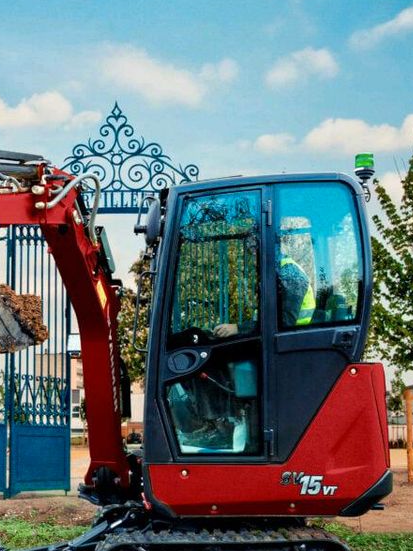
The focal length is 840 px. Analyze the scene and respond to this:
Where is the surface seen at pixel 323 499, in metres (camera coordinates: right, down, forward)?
(0.79, 1.52, 5.71)

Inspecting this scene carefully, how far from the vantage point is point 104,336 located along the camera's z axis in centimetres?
667

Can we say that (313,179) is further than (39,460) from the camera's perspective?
No

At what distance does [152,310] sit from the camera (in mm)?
5858

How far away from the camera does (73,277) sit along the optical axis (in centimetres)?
641

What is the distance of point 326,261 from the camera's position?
5928 millimetres

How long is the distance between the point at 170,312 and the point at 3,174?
5.13ft

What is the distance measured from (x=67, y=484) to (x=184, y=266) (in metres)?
6.76

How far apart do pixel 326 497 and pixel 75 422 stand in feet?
112

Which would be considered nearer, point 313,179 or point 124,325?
point 313,179

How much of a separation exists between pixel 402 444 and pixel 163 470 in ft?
94.6

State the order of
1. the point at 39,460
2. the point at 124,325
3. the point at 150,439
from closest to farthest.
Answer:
the point at 150,439 → the point at 39,460 → the point at 124,325

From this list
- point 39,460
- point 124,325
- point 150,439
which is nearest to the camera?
point 150,439

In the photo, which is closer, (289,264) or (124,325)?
(289,264)

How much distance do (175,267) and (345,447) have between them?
170 centimetres

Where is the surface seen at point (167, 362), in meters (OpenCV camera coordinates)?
(-0.27, 0.60, 5.75)

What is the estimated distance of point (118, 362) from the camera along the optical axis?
707 centimetres

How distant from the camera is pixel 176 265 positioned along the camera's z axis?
587cm

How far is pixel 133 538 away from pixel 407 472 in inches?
489

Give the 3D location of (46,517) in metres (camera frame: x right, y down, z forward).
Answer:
(-1.84, 2.79, 9.48)

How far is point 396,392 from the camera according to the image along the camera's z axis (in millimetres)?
41826

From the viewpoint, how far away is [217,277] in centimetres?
588

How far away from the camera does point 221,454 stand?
18.7 ft
